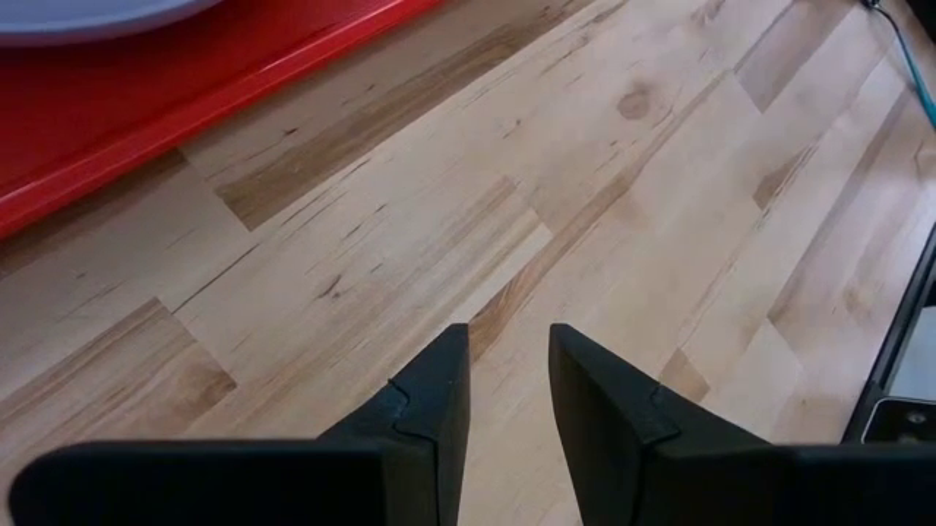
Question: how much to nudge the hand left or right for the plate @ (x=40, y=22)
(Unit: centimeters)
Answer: Left by 14.0 centimeters

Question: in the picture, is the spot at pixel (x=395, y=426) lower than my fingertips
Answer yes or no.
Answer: Yes

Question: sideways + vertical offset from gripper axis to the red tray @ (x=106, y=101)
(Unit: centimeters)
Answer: Left by 14.7 centimeters, then up by 5.4 centimeters

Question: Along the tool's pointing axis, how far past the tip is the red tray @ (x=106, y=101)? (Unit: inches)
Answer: 3.5 inches

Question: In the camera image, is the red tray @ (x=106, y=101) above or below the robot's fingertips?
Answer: Above

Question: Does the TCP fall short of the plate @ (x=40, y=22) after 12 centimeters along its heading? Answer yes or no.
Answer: No

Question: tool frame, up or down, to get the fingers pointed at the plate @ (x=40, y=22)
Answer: Up

